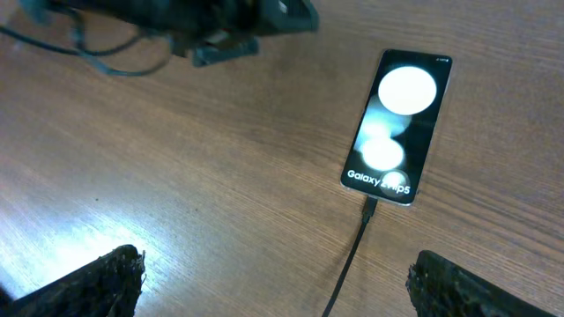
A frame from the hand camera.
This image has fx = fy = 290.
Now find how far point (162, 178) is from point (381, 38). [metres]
0.315 metres
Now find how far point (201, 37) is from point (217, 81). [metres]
0.152 metres
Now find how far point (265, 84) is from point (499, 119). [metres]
0.250 metres
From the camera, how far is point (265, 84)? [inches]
14.2 inches
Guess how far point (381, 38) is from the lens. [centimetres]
33.6 centimetres
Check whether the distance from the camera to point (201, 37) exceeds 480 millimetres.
No
